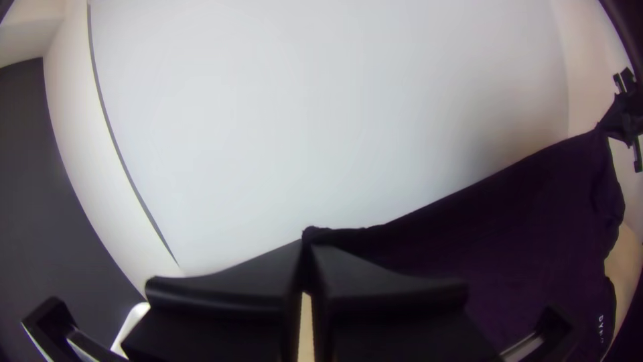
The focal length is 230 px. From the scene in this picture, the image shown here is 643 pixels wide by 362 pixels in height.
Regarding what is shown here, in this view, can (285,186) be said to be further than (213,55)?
Yes

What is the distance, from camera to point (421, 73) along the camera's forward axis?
478 millimetres

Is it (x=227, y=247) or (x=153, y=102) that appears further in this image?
(x=227, y=247)

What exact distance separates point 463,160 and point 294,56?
55.6cm

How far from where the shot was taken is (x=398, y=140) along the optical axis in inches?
22.24

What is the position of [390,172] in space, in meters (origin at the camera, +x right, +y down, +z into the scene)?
(0.235, -0.035, 0.608)

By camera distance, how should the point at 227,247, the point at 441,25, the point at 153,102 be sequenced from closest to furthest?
the point at 441,25, the point at 153,102, the point at 227,247

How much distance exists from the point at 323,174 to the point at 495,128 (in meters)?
0.564

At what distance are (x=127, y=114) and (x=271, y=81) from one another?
519 millimetres

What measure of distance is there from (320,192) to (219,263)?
0.496 metres

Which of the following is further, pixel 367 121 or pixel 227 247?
pixel 227 247

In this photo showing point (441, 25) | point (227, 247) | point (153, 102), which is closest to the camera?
point (441, 25)

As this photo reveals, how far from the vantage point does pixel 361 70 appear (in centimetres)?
49.6

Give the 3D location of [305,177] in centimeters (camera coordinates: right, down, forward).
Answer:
(0.0, -2.0, 63.6)

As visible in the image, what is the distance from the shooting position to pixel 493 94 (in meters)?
0.468

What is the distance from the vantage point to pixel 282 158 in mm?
616

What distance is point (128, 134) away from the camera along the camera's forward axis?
0.612 meters

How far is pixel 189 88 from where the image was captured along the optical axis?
0.546 meters

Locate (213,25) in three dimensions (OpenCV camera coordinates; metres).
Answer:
(-0.240, -0.421, 0.468)

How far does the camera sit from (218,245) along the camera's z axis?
773mm

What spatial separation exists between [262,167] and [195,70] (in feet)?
1.110

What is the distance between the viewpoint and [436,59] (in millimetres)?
456

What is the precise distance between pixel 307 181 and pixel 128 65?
0.703 metres
